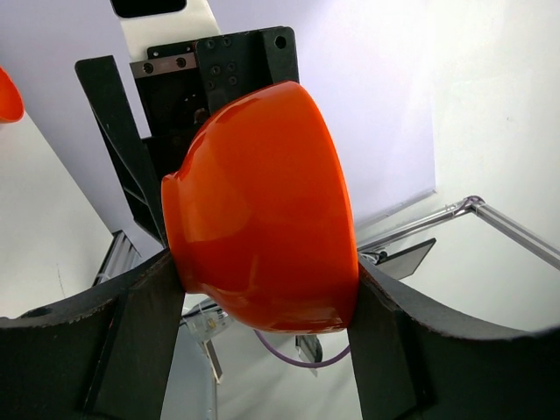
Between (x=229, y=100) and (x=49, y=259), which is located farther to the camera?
(x=49, y=259)

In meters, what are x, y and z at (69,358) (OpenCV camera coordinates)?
(-0.040, 0.028, 0.064)

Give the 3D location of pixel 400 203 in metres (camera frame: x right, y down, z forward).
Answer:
(0.366, -0.019, 1.036)

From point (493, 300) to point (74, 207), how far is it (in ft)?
4.996

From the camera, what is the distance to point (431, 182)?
3.370 ft

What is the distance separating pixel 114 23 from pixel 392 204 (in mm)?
829

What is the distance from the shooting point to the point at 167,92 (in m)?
0.221

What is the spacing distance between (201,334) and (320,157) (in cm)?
105.4

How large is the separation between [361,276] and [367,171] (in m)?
0.877

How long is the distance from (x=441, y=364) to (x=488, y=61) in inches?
41.37

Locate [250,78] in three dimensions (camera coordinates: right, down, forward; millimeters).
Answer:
(-19, -84, 220)

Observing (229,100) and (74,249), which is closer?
(229,100)

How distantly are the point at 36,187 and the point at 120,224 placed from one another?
25.7 centimetres

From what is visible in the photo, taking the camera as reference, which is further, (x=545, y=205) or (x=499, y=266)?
(x=499, y=266)

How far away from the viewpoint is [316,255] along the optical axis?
0.105m

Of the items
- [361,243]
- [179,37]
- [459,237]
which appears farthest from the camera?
[459,237]

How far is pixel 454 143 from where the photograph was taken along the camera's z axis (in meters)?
0.979

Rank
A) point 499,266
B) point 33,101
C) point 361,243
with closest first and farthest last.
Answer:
point 33,101, point 361,243, point 499,266

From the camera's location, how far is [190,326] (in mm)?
1000

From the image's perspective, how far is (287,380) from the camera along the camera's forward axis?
1335 mm

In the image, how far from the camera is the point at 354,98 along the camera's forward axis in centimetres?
83.3

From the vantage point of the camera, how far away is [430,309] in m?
0.080

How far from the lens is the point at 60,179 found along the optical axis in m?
0.676
